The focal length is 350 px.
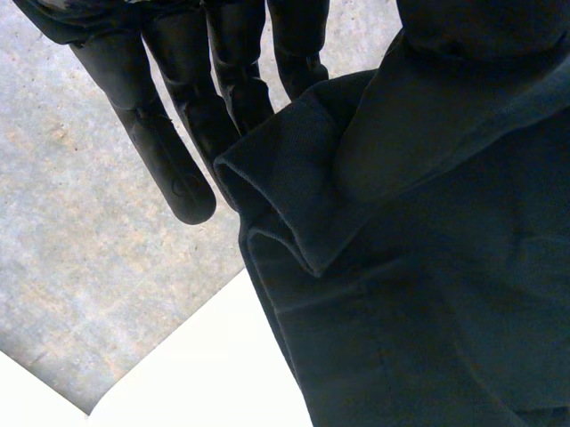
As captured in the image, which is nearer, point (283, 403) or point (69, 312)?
point (283, 403)

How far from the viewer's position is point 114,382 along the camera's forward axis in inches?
26.62

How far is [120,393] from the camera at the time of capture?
2.051ft

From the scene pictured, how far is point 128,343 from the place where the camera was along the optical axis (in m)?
0.677

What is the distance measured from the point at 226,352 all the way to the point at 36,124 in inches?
19.37

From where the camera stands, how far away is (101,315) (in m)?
0.655

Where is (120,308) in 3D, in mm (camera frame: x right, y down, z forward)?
(-315, 176, 664)

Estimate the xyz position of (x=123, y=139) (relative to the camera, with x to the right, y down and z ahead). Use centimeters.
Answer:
(-29.4, -14.0, 63.0)

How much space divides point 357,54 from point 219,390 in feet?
2.313

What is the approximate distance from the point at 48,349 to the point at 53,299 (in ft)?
0.310

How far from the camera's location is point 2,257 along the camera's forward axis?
0.590 metres

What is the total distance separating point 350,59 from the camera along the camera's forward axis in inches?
29.93

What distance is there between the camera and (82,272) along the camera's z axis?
634mm

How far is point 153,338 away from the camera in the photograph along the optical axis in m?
0.692

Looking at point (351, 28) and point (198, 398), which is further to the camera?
point (351, 28)

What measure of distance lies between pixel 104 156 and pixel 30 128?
118 millimetres

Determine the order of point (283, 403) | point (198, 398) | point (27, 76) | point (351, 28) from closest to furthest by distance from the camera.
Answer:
point (283, 403)
point (198, 398)
point (27, 76)
point (351, 28)

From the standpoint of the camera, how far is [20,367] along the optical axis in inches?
23.88

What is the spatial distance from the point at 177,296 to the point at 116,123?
0.348 m

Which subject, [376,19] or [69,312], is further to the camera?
[376,19]

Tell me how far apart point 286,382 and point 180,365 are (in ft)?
0.876

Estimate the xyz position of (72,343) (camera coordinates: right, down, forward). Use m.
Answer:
(-0.396, 0.237, 0.644)

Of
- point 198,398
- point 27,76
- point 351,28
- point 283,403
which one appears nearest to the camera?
point 283,403
